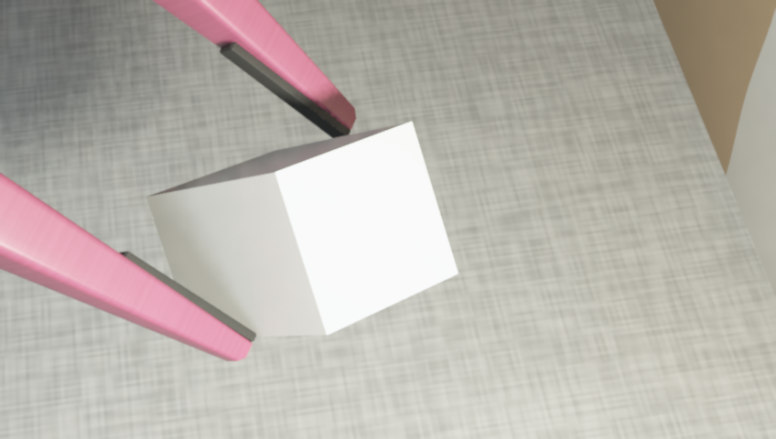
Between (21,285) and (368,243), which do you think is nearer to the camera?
(368,243)

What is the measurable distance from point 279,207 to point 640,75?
0.408 metres

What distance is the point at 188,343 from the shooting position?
0.324m

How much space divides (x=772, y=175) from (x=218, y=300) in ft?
1.056

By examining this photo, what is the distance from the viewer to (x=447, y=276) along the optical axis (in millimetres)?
333

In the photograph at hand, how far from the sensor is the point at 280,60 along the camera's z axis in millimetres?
338

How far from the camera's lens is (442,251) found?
13.10 inches

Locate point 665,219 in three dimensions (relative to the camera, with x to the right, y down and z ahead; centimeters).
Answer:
(12.1, 0.0, 63.3)

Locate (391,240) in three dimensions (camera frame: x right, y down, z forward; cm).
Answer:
(0.1, 0.5, 32.4)

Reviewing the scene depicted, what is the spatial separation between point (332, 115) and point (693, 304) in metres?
0.298

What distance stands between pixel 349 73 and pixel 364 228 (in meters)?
0.372

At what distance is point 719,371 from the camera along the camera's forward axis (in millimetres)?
585

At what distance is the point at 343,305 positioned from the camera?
0.315 metres

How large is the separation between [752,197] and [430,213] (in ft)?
1.058

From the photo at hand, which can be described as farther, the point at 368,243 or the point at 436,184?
the point at 436,184

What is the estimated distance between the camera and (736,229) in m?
0.630

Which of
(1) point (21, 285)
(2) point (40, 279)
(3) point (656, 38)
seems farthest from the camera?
(3) point (656, 38)

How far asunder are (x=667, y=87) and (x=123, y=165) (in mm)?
254

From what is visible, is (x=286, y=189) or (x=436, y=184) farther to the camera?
(x=436, y=184)

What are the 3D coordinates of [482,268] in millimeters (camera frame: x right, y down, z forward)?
(40, 21, 615)

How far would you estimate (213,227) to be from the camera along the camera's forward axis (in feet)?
1.092

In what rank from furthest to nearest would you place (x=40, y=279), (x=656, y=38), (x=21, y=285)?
(x=656, y=38), (x=21, y=285), (x=40, y=279)

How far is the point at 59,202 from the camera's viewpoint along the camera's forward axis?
2.083ft
